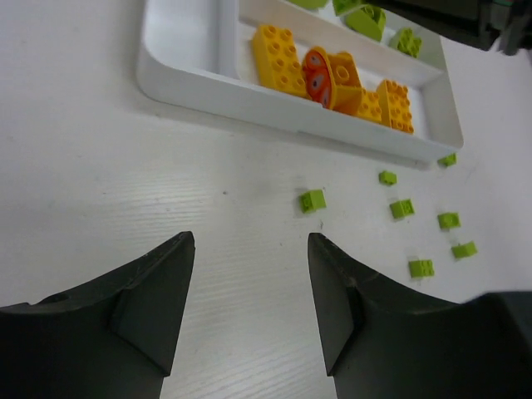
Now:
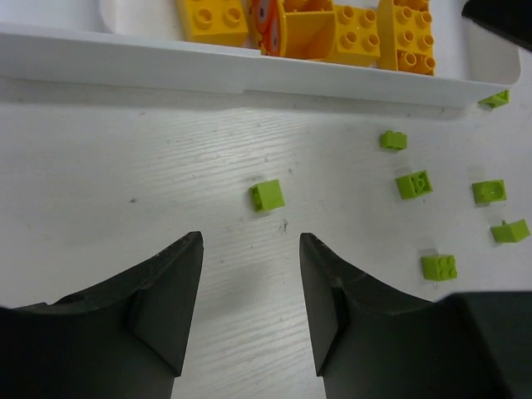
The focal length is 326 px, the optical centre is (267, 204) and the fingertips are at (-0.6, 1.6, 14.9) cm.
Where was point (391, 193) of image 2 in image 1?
[387, 213]
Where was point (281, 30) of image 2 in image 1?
[331, 95]
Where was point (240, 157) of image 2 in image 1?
[292, 174]
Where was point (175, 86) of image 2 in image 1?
[255, 121]
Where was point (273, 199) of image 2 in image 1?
[319, 202]
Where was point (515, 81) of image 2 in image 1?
[461, 147]
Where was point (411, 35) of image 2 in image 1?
[398, 111]
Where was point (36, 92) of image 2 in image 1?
[168, 111]
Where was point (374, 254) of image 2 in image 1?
[378, 255]
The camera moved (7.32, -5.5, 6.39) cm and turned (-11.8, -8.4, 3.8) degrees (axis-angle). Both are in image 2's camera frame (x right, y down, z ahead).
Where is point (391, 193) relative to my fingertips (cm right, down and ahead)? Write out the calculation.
Match in image 1: (387, 213)
Lens distortion: small
Without the rotation = (387, 213) rotated by (11.8, 8.4, -3.8) degrees = (446, 133)
Parallax in y = 133 - 193 = -60 px
Pixels from centre = 133 - 204 = -71 px
Depth = (focal length * move down - pixels from centre * move ahead) / parallax = (326 * (-5.5) - (-71) * 6.39) / (-60) = (-1793 - (-453.69)) / (-60) = -1339.31 / (-60) = 22.3 cm
Right of the camera = (x - centre x) * depth / focal length = (391 - 267) * 22.3 / 326 = 8.5 cm
Down from the camera = (y - centre y) * depth / focal length = (193 - 204) * 22.3 / 326 = -0.8 cm
From the fingertips = (right, down, depth) - fingertips = (8.5, -0.8, 22.3) - (-0.6, 1.6, 14.9) = (9.1, -2.4, 7.4) cm
Would closing now pinch that exact spot? no
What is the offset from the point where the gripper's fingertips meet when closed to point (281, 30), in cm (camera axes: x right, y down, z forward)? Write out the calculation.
Match in image 1: (331, 95)
Lens distortion: small
Without the rotation = (331, 95) rotated by (11.8, 8.4, -3.8) degrees = (381, 0)
Parallax in x = 381 - 281 = 100 px
Pixels from centre = 381 - 267 = 114 px
Depth = (focal length * move right - pixels from centre * move ahead) / parallax = (326 * 7.32 - 114 * 6.39) / 100 = (2386.32 - 728.46) / 100 = 1657.86 / 100 = 16.6 cm
Right of the camera = (x - centre x) * depth / focal length = (281 - 267) * 16.6 / 326 = 0.7 cm
Down from the camera = (y - centre y) * depth / focal length = (30 - 204) * 16.6 / 326 = -8.9 cm
From the fingertips = (right, down, depth) - fingertips = (0.7, -8.9, 16.6) - (-0.6, 1.6, 14.9) = (1.3, -10.5, 1.7) cm
Would closing now pinch that exact spot? no
